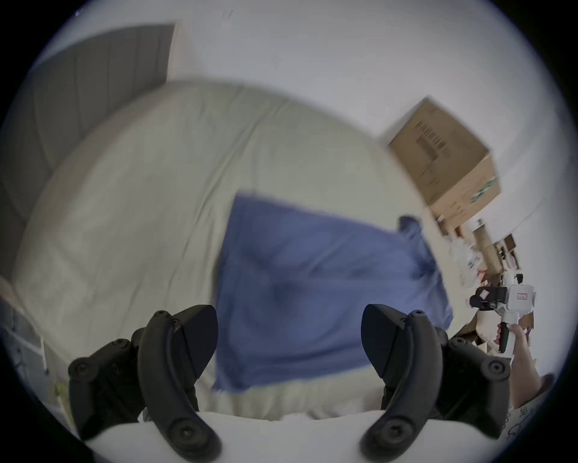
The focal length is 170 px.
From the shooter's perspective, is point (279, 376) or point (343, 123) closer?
point (279, 376)

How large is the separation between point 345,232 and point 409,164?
0.90 meters

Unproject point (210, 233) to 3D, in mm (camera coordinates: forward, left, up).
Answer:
(244, 120, -2)

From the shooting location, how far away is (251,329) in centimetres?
19.7

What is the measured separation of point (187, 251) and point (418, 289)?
51.9cm

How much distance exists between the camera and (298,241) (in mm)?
292

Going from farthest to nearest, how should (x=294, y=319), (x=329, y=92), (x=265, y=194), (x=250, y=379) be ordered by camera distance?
(x=329, y=92), (x=265, y=194), (x=294, y=319), (x=250, y=379)

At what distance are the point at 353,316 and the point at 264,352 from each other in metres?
0.16

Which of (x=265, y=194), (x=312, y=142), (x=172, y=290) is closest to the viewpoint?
(x=172, y=290)

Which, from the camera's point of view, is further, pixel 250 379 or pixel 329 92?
pixel 329 92

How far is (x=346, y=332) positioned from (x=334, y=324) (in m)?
0.03

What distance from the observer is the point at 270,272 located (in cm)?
24.8

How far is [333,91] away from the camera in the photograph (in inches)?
29.10

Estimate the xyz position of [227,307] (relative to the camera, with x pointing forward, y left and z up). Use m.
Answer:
(0.201, 0.081, -0.099)

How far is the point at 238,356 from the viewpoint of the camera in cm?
17.2

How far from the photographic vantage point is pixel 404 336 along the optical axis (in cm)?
5.4

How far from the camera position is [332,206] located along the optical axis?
1.240ft

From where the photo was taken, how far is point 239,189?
0.30 meters

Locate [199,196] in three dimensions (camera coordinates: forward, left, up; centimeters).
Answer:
(26.6, 15.5, 6.2)

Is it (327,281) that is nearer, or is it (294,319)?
(294,319)

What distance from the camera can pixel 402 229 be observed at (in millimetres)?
463

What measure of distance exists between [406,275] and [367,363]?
0.797 ft

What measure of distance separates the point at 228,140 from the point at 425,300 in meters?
0.67
